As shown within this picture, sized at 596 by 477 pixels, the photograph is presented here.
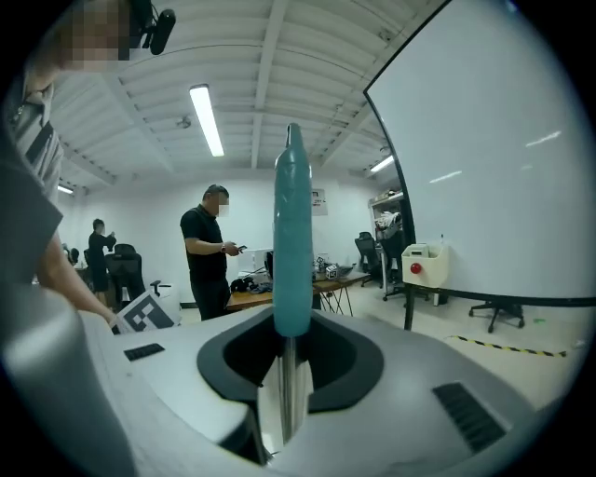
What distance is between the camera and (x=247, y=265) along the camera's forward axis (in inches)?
58.98

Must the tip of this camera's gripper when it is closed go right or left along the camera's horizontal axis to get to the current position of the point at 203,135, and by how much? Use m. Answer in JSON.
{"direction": "left", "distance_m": 1.431}

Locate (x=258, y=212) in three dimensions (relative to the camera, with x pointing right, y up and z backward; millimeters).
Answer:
(-673, 435, -2586)

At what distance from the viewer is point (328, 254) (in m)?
2.69

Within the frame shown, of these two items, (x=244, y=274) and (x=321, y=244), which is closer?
(x=244, y=274)

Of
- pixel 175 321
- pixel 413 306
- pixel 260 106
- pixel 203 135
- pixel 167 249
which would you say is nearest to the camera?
pixel 413 306

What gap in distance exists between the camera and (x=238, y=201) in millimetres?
2509

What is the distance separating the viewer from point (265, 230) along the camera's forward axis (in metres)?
2.59

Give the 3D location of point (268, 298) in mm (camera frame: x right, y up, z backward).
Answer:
(-148, -363, -769)

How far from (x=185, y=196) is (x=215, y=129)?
1557 mm

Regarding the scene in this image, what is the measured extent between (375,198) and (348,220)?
981mm

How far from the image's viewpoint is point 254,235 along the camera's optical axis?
2526 millimetres

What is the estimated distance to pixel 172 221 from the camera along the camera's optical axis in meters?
2.13

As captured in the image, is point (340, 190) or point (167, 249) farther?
point (340, 190)

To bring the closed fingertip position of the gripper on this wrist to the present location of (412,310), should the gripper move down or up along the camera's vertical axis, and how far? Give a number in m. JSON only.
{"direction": "down", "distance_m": 0.227}

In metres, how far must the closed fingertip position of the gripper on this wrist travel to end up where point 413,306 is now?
0.58

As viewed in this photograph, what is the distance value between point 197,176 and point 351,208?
3347 millimetres

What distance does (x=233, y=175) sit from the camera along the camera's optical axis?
2529mm

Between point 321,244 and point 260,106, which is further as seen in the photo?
point 321,244

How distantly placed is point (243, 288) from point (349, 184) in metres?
3.23

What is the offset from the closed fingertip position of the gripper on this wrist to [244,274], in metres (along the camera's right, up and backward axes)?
(-0.542, -0.371, -1.371)

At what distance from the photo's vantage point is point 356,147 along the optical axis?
8.045 feet

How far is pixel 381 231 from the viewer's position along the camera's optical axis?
5.676 ft

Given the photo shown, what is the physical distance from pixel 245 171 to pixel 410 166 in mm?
2828

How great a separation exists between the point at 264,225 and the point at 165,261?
2.01 meters

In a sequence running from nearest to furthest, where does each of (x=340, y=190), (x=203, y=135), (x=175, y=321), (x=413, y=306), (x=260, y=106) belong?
(x=413, y=306) < (x=260, y=106) < (x=175, y=321) < (x=203, y=135) < (x=340, y=190)

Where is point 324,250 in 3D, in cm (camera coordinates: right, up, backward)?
(60.8, -28.5, -277.4)
